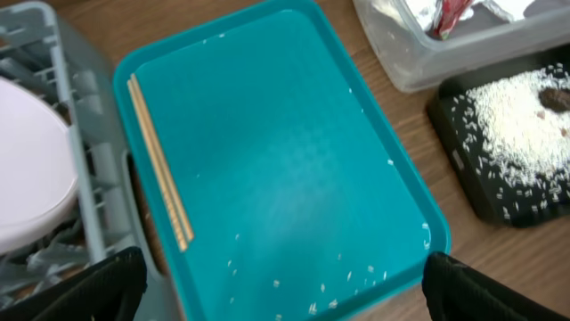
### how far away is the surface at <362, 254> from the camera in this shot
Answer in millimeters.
The camera sees the surface at <362, 254> at a depth of 328 millimeters.

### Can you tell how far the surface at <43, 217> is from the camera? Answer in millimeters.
The surface at <43, 217> appears at a camera distance of 256 millimeters.

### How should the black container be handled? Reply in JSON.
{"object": "black container", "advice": "keep it level and move slowly so the white grains don't spill"}

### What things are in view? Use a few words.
Teal tray, two thin sticks, grey rack, white dish, black container with white grains, clear bin, wooden surface

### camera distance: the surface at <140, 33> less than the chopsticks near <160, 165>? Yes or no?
no

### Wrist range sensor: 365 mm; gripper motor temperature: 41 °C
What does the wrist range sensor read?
The wrist range sensor reads 365 mm.

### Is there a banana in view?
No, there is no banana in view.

